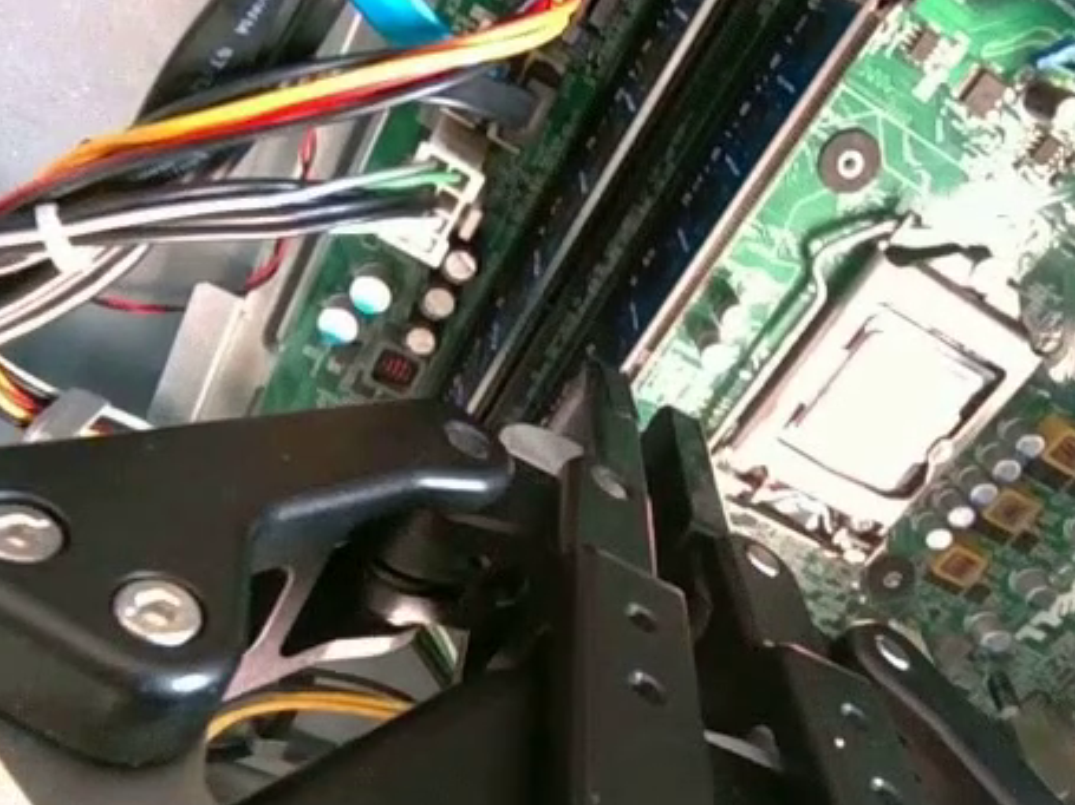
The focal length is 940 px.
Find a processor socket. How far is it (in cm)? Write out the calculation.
Pixel: (889, 383)
Endpoints: (777, 496), (967, 295)
Size in pixels = sqrt((967 - 777)^2 + (496 - 295)^2) = 277 px
Actual size ≈ 5.8 cm
Distance = focal length * actual size / size in pixels = 940 * 5.8 / 277 = 19.7 cm
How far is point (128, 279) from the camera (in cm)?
20.2
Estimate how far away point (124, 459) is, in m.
0.09
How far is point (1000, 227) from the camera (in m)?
0.18
